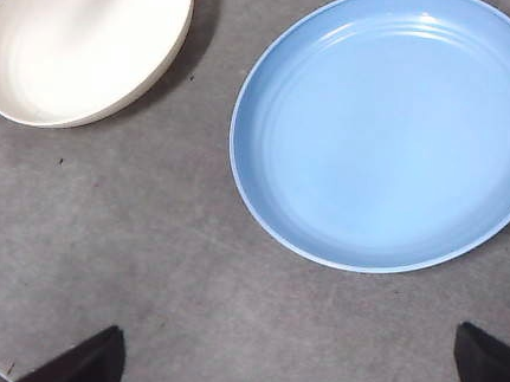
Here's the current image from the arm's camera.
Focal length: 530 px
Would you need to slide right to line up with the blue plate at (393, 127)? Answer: Yes
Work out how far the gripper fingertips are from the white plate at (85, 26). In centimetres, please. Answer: That's about 42.9 cm.
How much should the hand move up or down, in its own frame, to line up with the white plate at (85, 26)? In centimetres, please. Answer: Shift 5.5 cm up.
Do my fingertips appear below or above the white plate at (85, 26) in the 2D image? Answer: In the 2D image, the fingertips are below the white plate at (85, 26).
